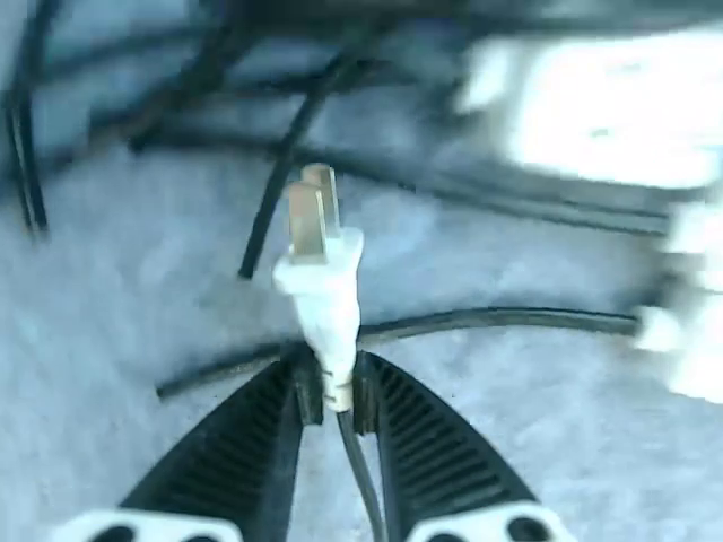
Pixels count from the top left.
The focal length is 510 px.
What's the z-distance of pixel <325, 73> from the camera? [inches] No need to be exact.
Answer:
That's 4 inches.
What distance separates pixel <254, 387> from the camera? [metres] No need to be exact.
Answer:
Maybe 0.11 metres.
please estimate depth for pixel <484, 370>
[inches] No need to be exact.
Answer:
The camera is 6 inches from pixel <484, 370>.
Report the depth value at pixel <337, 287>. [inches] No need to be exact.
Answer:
It's 4 inches away.
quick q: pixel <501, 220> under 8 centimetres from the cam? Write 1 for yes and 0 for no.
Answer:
0
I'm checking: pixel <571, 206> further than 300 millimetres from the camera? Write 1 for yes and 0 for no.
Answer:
0
